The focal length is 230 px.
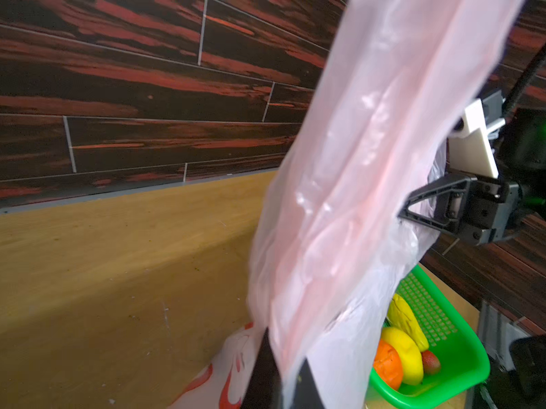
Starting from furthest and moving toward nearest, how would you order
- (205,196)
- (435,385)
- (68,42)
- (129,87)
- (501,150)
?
1. (205,196)
2. (129,87)
3. (68,42)
4. (435,385)
5. (501,150)

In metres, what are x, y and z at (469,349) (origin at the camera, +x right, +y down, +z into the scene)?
(0.337, 0.233, 0.379)

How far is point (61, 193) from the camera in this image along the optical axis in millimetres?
471

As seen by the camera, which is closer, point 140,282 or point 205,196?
point 140,282

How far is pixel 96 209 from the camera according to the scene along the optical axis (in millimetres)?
469

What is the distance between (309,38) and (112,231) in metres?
0.654

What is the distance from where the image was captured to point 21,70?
1.130 ft

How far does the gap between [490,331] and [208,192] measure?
782 millimetres

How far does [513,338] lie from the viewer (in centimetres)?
55.0

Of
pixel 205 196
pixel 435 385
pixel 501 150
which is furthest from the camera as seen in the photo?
pixel 205 196

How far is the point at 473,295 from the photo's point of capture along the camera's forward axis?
643mm

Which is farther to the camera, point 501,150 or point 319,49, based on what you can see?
point 319,49

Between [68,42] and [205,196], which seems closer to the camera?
[68,42]

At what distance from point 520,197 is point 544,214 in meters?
0.035

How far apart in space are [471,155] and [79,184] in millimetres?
660

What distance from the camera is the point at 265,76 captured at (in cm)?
61.4

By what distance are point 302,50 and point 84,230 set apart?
2.152 ft

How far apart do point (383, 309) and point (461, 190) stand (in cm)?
15.9

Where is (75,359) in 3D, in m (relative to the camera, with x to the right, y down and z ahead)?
(-0.243, 0.179, 0.288)

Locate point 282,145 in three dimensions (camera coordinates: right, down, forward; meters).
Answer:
(0.037, -0.201, 0.842)

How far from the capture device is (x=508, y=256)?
57.1 centimetres

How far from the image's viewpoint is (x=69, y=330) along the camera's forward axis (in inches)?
12.15

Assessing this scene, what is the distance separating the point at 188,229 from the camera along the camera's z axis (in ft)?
1.642
